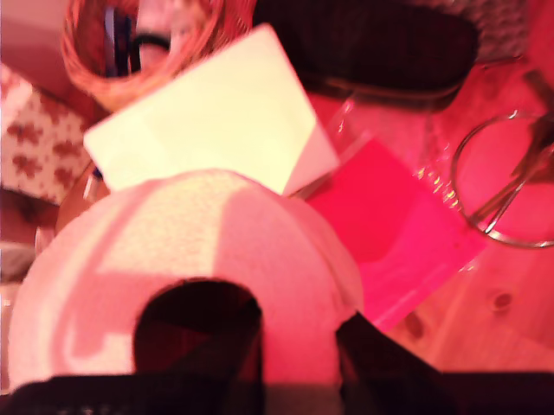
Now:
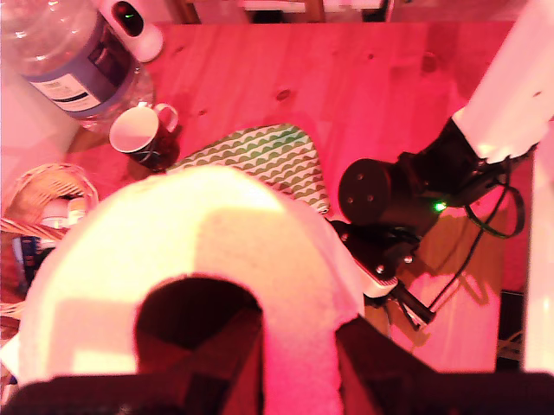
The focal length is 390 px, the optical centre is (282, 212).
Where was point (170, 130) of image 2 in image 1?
out of view
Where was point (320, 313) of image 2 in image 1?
moved
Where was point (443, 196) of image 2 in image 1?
moved
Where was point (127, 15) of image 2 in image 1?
out of view
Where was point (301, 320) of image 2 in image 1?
moved
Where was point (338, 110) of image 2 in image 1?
out of view
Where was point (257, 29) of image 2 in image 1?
out of view
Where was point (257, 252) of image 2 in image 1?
moved
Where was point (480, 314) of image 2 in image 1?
out of view
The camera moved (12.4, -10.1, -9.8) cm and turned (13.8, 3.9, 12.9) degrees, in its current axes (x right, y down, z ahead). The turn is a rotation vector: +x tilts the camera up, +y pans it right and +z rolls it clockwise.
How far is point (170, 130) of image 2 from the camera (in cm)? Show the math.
Match in image 1: out of view, so can't triangulate
Depth ≈ 66.1 cm
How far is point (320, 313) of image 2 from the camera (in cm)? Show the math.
Match in image 1: it moved, so can't triangulate
Depth ≈ 10.1 cm
